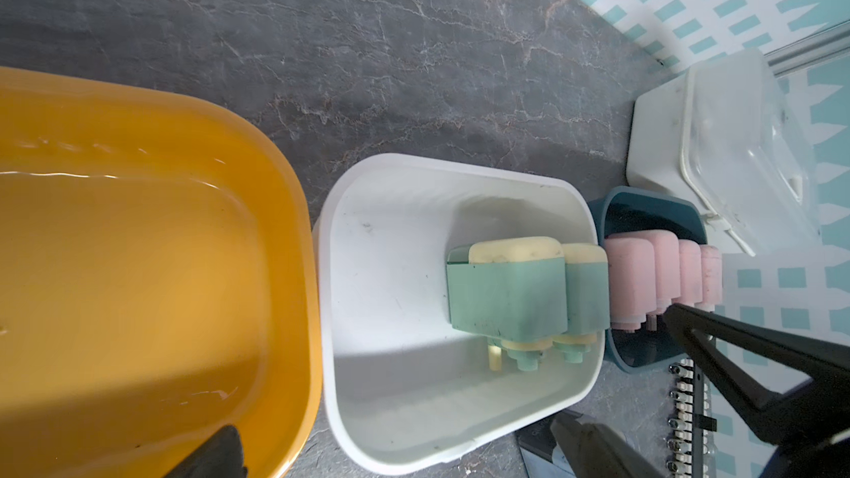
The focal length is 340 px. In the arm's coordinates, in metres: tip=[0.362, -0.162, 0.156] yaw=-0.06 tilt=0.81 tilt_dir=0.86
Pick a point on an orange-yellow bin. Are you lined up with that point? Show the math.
Orange-yellow bin: pixel (101, 256)
Spot straight below the gripper: (320, 393)
Gap right in the image ≈ -0.094 m
Gap up in the image ≈ 0.060 m
Image right, in the arm's axes = (cos(yaw), sin(yaw)) = (cos(-0.06), sin(-0.06)) = (0.998, -0.060)
Image up, in the arm's axes = (-sin(yaw), cos(yaw)) = (0.060, 0.998)
Move = gap right · image right + gap up · image up = -0.094 · (0.998, -0.060) + 0.060 · (0.060, 0.998) = (-0.090, 0.066) m
Target = tip + move = (0.362, -0.162) + (-0.090, 0.066) = (0.272, -0.096) m
Length of the move = √((-0.090)² + 0.066²) = 0.112 m
Lined up (within 0.02 m)? 0.112 ≥ 0.02, so no
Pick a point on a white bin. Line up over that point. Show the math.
White bin: pixel (379, 256)
Spot straight below the gripper: (320, 393)
Gap right in the image ≈ 0.061 m
Gap up in the image ≈ 0.072 m
Image right, in the arm's axes = (cos(yaw), sin(yaw)) = (cos(-0.06), sin(-0.06)) = (0.998, -0.060)
Image up, in the arm's axes = (-sin(yaw), cos(yaw)) = (0.060, 0.998)
Move = gap right · image right + gap up · image up = 0.061 · (0.998, -0.060) + 0.072 · (0.060, 0.998) = (0.065, 0.068) m
Target = tip + move = (0.362, -0.162) + (0.065, 0.068) = (0.427, -0.094) m
Length of the move = √(0.065² + 0.068²) = 0.094 m
Lined up already (within 0.02 m)? 0.094 ≥ 0.02, so no
